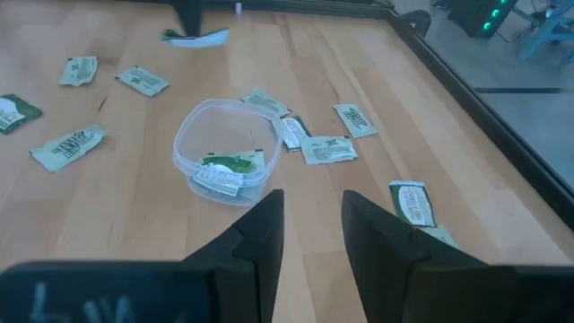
For someone behind the camera facing the same way, is the green-and-white sachet located at (x=409, y=196) on their left-hand side?
A) no B) yes
Answer: A
To slip past the green-and-white sachet located at (x=409, y=196) without contact, should the gripper travel along the left or right part of the frame?
A) right B) left
Answer: B
Does the right half of the photo contain less or more of the paper located at (x=65, y=149) than the left half?
A) less B) more
Answer: A
